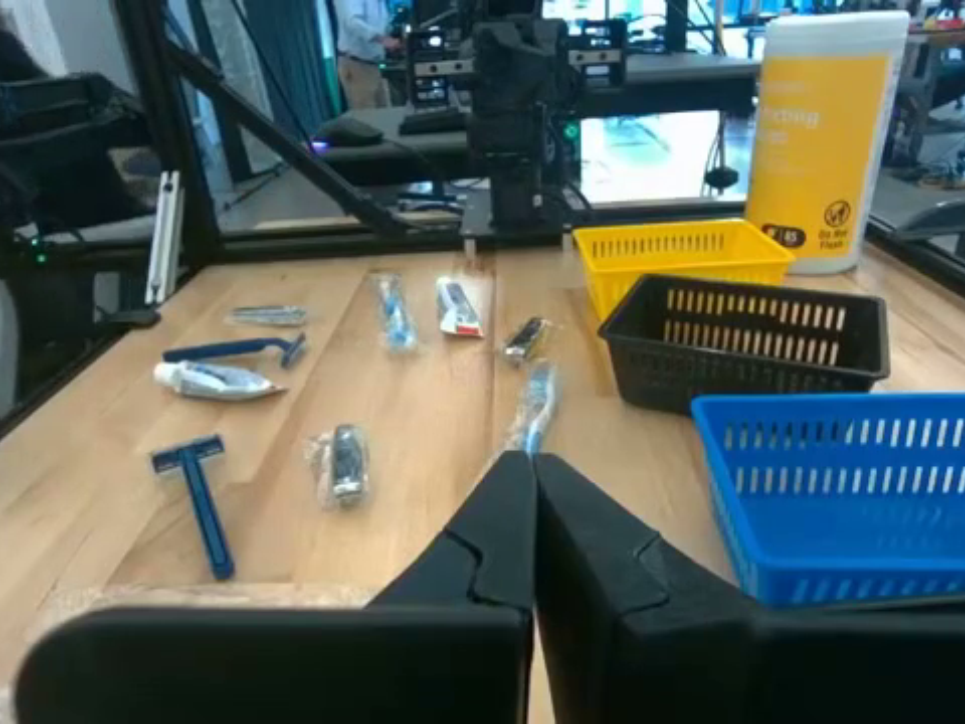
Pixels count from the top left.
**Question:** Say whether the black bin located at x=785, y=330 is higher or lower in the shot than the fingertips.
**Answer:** Higher.

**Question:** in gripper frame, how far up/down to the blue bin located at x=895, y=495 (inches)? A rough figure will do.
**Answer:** Down by 5 in.

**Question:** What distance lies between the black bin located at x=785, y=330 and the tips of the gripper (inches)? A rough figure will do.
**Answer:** Approximately 16 in.

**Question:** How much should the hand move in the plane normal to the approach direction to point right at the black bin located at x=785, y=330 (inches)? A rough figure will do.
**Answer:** Right by 8 in, down by 3 in.

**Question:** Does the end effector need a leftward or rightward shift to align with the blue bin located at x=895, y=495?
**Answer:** Right.

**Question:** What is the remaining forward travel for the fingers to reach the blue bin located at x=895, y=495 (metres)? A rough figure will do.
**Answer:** Approximately 0.18 m.

